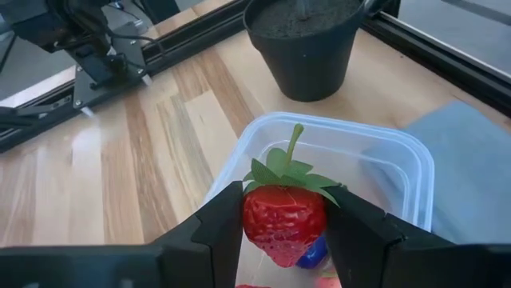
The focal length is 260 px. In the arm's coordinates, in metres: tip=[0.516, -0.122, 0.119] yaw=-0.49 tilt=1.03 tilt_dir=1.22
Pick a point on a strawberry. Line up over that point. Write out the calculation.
Strawberry: pixel (284, 217)
Spot straight below the gripper: (282, 189)
Gap right in the image ≈ 0.002 m
Gap up in the image ≈ -0.017 m
Image right, in the arm's axes = (cos(yaw), sin(yaw)) = (cos(-0.49), sin(-0.49)) = (0.882, -0.471)
Image up, in the arm's axes = (-sin(yaw), cos(yaw)) = (0.471, 0.882)
Move = gap right × image right + gap up × image up = 0.002 × (0.882, -0.471) + (-0.017) × (0.471, 0.882) = (-0.006, -0.016) m
New position = tip + move = (0.516, -0.122) + (-0.006, -0.016) = (0.510, -0.138) m
Length of the move = √((-0.006)² + (-0.016)²) = 0.017 m
Lined up to begin with (within 0.02 m)? 0.017 < 0.02, so yes
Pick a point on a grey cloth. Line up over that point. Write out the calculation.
Grey cloth: pixel (467, 143)
Spot straight below the gripper: (282, 189)
Gap right in the image ≈ 0.144 m
Gap up in the image ≈ 0.081 m
Image right, in the arm's axes = (cos(yaw), sin(yaw)) = (cos(-0.49), sin(-0.49)) = (0.882, -0.471)
Image up, in the arm's axes = (-sin(yaw), cos(yaw)) = (0.471, 0.882)
Move = gap right × image right + gap up × image up = 0.144 × (0.882, -0.471) + 0.081 × (0.471, 0.882) = (0.165, 0.004) m
New position = tip + move = (0.516, -0.122) + (0.165, 0.004) = (0.681, -0.118) m
Length of the move = √(0.165² + 0.004²) = 0.165 m
Lined up to begin with (within 0.02 m)? 0.165 ≥ 0.02, so no
